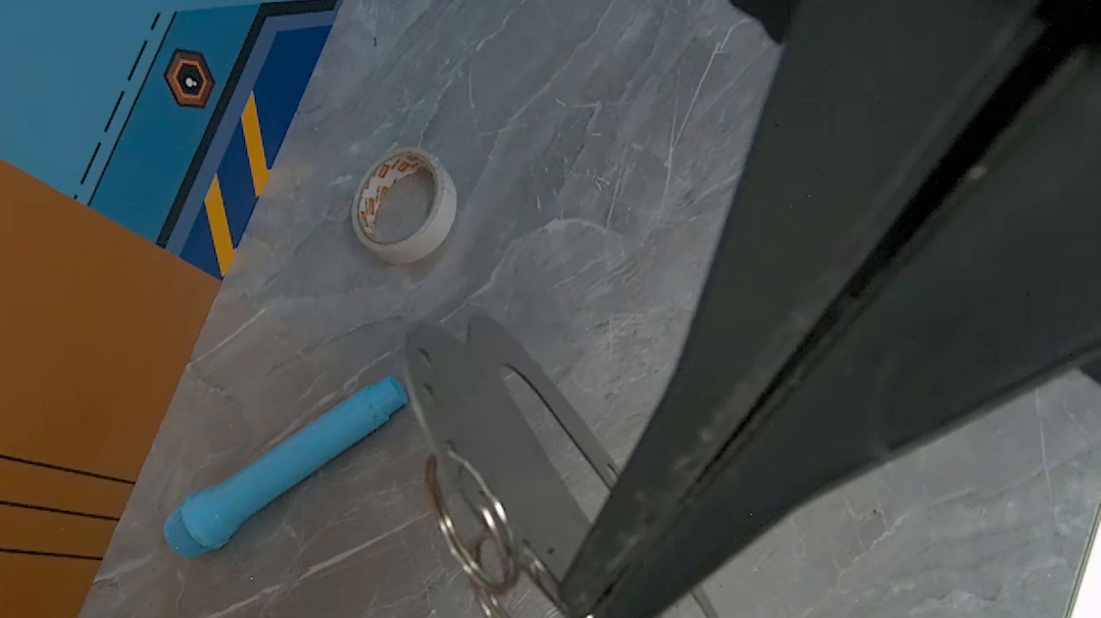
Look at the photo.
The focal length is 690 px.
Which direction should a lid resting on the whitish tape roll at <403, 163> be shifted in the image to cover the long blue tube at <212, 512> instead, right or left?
left
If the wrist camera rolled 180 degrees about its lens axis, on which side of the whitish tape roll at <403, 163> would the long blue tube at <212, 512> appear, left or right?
right
